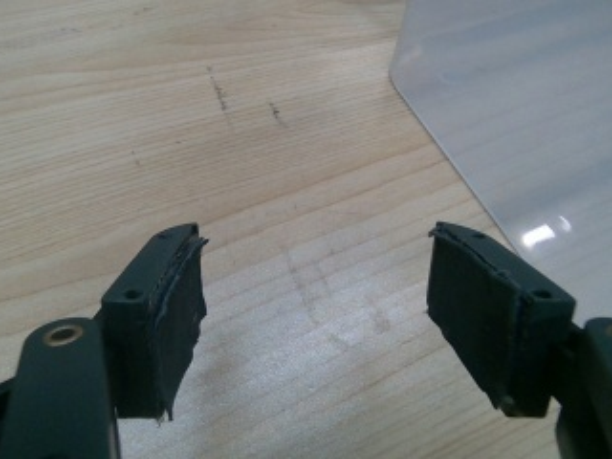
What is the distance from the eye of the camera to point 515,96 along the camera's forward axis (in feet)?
0.651

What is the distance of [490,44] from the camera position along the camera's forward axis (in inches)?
8.48

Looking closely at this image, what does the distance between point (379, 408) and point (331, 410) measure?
0.58 inches

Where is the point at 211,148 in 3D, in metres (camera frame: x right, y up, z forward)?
(-0.040, 0.034, 0.173)

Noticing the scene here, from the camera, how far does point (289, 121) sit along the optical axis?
183 mm

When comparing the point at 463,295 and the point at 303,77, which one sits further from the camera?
the point at 303,77

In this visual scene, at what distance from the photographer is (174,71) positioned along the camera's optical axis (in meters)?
0.193

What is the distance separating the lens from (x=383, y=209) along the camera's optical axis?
16.4 cm

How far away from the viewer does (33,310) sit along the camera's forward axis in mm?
134

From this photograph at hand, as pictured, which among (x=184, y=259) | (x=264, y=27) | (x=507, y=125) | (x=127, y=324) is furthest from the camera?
(x=264, y=27)

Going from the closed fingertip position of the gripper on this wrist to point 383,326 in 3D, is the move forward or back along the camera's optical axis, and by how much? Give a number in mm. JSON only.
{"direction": "forward", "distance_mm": 28}

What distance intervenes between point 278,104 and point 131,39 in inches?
3.40

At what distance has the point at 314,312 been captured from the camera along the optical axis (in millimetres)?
142

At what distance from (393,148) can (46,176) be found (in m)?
0.143

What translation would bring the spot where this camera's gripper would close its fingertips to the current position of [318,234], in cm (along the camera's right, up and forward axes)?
(0.4, 0.5, 4.3)

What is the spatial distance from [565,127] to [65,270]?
21.4cm

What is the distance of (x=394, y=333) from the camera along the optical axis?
141mm

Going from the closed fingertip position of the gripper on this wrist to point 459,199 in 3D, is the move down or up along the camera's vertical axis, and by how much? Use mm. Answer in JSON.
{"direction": "up", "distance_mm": 19}

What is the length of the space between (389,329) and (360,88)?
0.113 metres

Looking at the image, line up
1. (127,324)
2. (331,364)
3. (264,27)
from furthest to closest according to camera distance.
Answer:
(264,27)
(331,364)
(127,324)

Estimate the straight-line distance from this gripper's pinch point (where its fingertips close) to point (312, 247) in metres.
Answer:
0.040

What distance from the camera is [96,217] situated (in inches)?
6.03

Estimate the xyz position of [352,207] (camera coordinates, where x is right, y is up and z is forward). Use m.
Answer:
(0.018, 0.009, 0.164)

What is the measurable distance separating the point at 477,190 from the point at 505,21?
11.4 cm

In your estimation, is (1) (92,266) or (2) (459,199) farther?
(2) (459,199)

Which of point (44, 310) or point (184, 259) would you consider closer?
point (184, 259)

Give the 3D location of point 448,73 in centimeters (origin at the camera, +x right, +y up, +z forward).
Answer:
(6.8, 7.4, 20.3)
